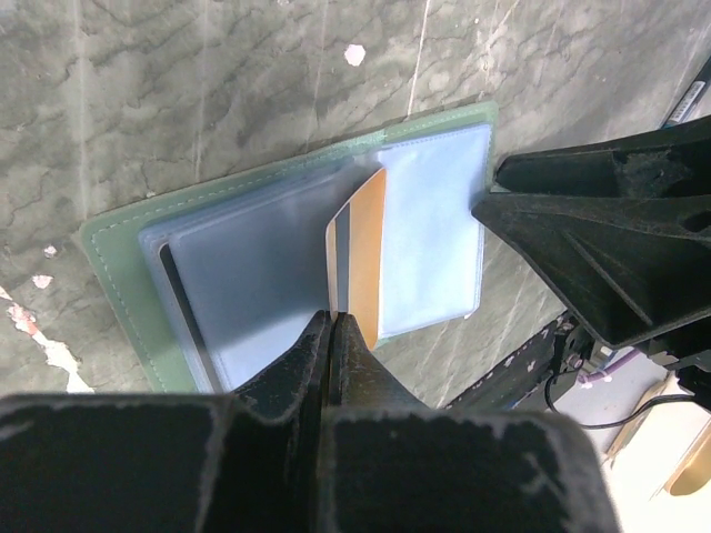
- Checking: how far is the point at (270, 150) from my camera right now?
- 5.3 in
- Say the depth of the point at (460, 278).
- 8.4 in
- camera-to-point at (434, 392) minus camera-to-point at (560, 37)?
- 3.1 in
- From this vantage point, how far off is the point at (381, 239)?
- 6.9 in
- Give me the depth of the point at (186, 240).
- 5.1 in
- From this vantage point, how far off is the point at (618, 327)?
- 6.8 in
